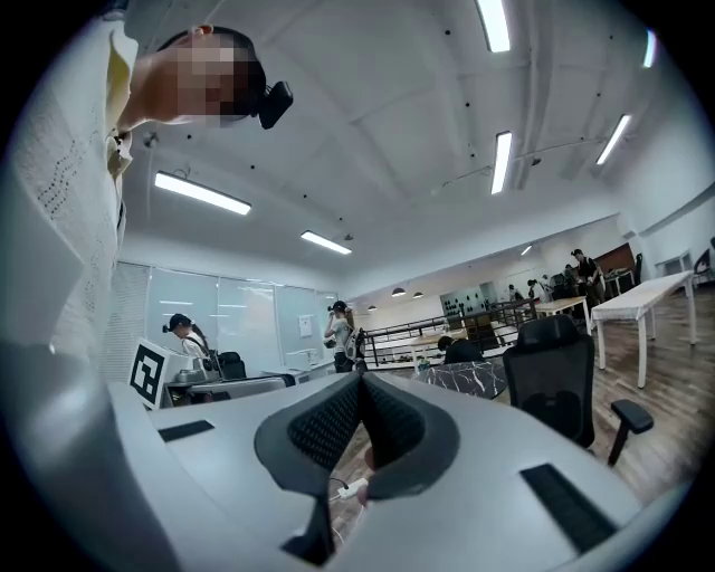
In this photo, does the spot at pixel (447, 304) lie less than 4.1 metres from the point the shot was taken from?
No
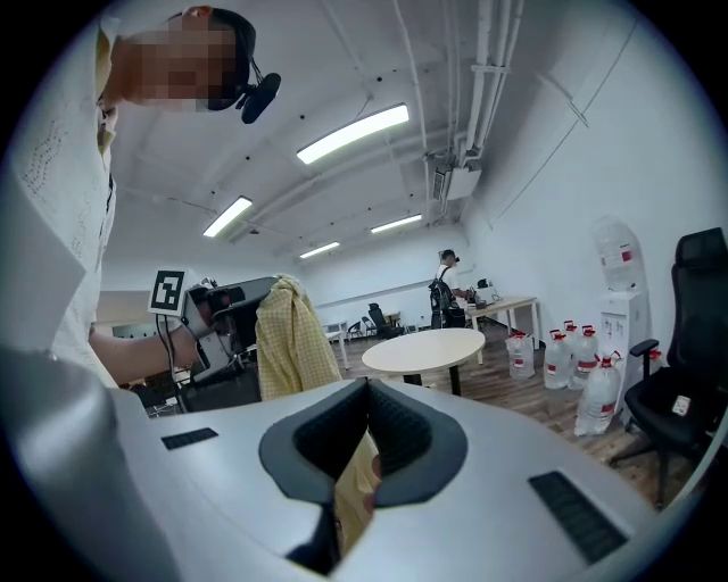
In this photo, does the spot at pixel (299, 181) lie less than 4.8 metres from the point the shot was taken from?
Yes
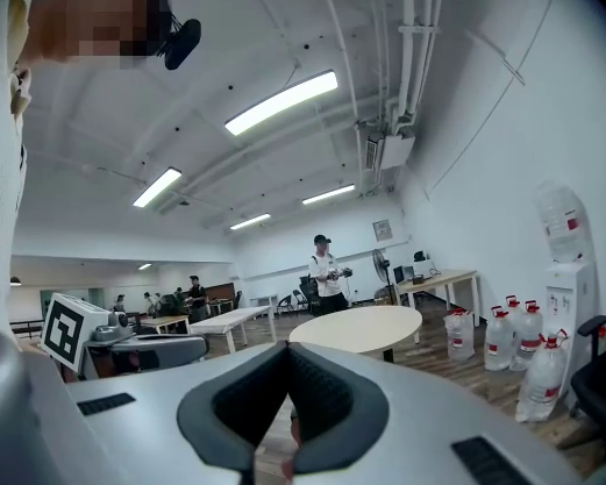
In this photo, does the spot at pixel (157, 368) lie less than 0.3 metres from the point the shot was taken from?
Yes
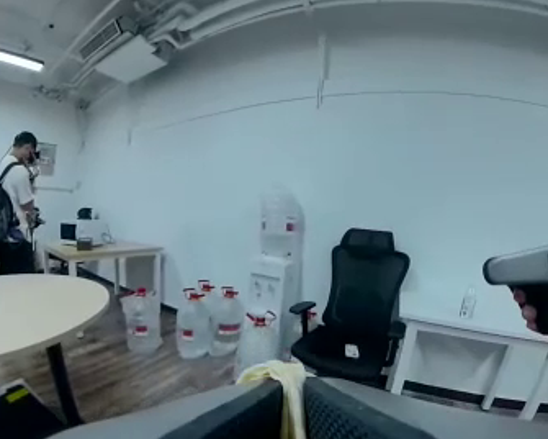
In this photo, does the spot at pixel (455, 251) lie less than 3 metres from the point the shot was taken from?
Yes
